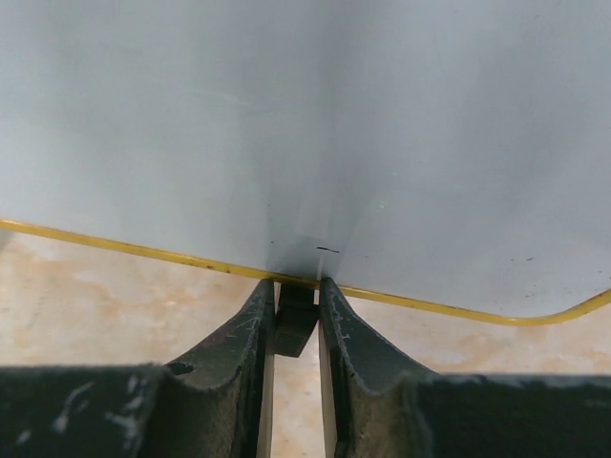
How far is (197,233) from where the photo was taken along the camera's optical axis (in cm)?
13.5

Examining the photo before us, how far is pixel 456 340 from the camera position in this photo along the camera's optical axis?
18.9 cm

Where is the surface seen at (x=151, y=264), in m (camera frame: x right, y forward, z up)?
(-0.065, 0.174, -0.015)

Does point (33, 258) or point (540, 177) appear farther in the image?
point (33, 258)

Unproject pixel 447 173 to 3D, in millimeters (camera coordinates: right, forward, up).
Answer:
(35, 102, 14)

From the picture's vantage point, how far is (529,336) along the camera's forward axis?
192 mm

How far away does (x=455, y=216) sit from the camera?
11.6cm

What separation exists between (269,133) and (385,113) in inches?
1.07

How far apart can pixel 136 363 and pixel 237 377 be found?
0.14m

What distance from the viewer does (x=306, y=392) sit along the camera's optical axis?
18.6 centimetres

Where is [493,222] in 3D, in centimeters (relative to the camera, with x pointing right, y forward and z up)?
(5.4, 11.7, 0.2)

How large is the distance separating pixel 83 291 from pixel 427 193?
0.477ft

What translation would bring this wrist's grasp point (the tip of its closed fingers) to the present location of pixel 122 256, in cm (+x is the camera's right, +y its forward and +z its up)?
(-7.5, 2.4, 1.0)

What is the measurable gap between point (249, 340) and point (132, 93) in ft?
0.20

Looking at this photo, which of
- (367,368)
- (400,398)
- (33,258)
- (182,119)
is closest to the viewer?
(400,398)

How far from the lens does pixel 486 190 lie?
0.11 meters

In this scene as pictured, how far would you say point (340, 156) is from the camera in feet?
0.33

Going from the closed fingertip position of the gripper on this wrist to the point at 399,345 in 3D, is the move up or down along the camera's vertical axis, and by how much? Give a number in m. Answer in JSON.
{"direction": "down", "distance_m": 0.032}

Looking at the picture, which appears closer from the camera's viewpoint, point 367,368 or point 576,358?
point 367,368

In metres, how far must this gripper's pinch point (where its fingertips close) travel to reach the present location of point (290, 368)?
0.05

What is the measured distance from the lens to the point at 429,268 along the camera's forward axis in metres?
0.14

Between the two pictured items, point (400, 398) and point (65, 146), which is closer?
point (400, 398)

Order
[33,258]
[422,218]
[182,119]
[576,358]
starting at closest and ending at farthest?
[182,119] → [422,218] → [33,258] → [576,358]

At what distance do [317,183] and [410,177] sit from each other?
0.079ft

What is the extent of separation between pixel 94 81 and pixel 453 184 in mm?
88

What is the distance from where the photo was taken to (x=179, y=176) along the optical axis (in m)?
0.11

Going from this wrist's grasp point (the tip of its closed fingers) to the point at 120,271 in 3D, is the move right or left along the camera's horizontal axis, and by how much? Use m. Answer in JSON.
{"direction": "left", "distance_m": 0.076}
